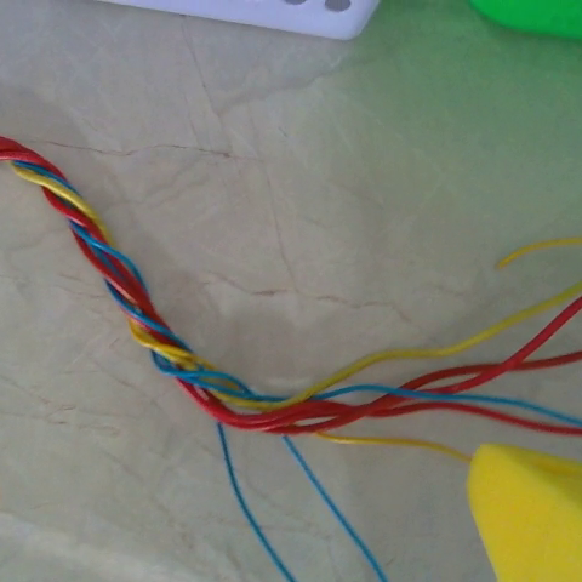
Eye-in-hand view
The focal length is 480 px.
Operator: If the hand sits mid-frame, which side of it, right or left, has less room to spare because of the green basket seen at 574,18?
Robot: right
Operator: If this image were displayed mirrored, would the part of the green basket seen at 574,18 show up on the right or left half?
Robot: left
